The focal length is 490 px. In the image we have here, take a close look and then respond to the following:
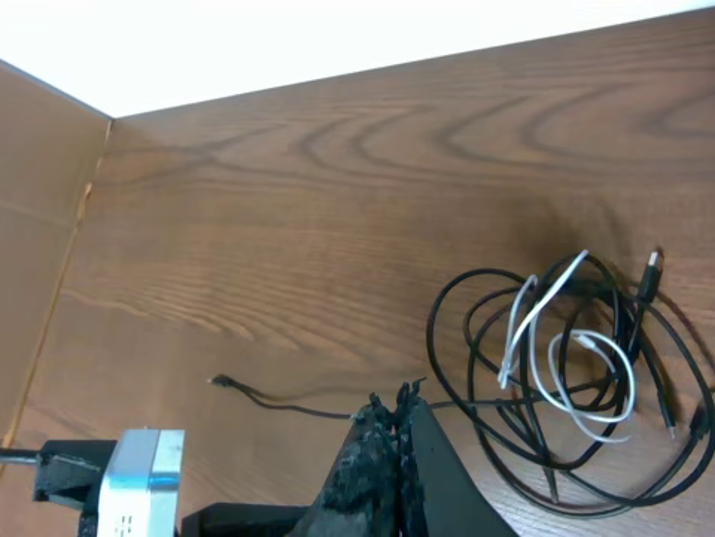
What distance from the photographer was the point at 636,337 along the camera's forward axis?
36.5cm

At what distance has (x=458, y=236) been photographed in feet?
1.56

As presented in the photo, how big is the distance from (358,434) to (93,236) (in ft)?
3.02

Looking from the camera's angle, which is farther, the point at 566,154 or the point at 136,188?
the point at 136,188

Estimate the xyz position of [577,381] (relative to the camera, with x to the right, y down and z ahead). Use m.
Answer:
(0.179, 0.091, 0.385)

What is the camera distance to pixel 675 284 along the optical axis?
0.36m

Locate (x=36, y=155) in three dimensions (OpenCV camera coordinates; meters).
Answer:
(-0.550, -0.194, 0.848)

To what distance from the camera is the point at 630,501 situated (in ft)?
1.13

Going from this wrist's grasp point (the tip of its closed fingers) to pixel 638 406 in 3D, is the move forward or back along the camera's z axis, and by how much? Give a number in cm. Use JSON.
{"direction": "forward", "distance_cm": 26.2}

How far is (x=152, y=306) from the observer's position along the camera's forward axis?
72.5 cm

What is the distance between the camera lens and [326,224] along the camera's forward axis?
22.64 inches

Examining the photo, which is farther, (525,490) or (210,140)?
(210,140)

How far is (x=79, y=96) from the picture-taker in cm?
88.0

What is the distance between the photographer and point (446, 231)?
485 millimetres

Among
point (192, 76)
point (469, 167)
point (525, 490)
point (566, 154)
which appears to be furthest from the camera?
point (192, 76)

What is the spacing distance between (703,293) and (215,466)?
53.2cm

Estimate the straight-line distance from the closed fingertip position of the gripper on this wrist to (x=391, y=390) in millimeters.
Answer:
392

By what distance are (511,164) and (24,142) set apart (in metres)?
0.81

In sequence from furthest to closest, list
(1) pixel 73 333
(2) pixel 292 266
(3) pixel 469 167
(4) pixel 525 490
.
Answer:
(1) pixel 73 333, (2) pixel 292 266, (3) pixel 469 167, (4) pixel 525 490

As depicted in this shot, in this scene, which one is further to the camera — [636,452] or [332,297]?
[332,297]

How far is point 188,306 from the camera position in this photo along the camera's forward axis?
67.9cm

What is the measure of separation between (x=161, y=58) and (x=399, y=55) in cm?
35.1

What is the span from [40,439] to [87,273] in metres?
0.28

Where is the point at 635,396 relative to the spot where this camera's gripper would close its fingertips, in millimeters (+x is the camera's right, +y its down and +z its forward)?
(209, 63, 265)

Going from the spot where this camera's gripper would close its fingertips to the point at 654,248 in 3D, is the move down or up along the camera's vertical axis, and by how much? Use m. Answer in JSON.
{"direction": "up", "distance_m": 0.051}

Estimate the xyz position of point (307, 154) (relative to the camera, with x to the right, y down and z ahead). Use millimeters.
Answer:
(-63, -146, 623)

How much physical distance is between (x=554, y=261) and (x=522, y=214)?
56 mm
